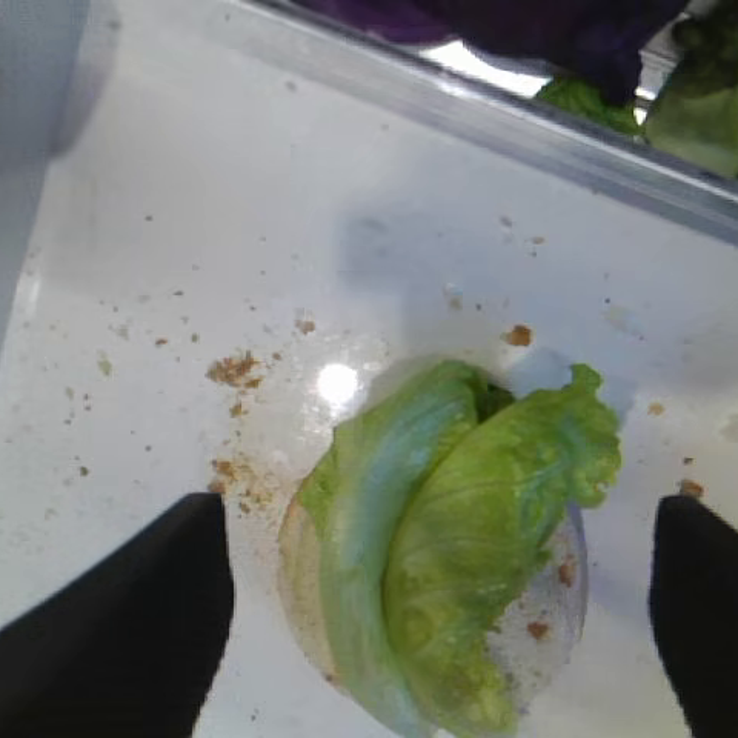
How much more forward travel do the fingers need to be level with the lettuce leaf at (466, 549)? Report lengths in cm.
5.4 centimeters

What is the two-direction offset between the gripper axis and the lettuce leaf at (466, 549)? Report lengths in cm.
Right by 0.6 centimeters, then down by 4.0 centimeters

